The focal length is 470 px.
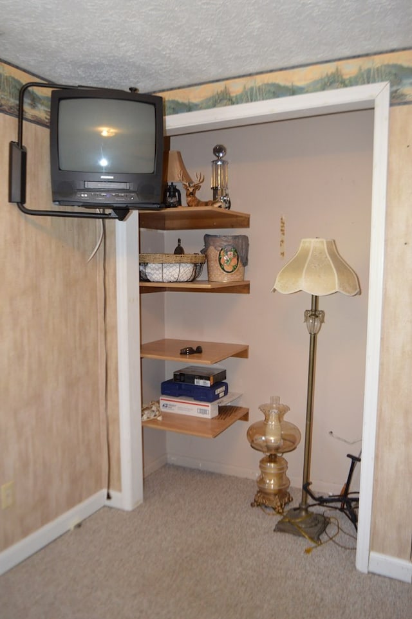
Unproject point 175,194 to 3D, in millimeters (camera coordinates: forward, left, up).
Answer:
(2607, 170, 638)

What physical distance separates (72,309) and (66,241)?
0.35 meters

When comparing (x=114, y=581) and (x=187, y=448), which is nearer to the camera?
(x=114, y=581)

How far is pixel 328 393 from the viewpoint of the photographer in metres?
2.73

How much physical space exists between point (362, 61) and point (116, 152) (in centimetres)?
110

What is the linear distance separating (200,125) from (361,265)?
114cm

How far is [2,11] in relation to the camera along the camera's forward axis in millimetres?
1613

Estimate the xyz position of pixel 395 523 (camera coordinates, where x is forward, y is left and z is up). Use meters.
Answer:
(2.07, -0.83, -0.94)

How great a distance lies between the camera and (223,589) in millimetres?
2002

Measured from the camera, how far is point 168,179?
8.41 feet

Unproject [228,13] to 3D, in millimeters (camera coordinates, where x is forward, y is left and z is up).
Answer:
(1627, -79, 1025)

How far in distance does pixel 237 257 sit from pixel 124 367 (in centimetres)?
89

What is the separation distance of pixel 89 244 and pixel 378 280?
1.45m

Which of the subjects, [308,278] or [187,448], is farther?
[187,448]

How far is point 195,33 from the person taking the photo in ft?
5.81

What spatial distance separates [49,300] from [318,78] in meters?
1.59

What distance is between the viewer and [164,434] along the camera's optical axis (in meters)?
3.22

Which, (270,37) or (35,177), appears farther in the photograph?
(35,177)

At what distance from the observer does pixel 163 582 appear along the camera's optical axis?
6.71 ft

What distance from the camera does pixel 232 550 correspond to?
227 cm

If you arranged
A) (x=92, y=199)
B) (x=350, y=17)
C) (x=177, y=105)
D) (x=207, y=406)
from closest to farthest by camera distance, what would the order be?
(x=350, y=17)
(x=92, y=199)
(x=177, y=105)
(x=207, y=406)

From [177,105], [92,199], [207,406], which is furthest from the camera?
[207,406]

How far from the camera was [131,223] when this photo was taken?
2.53 meters
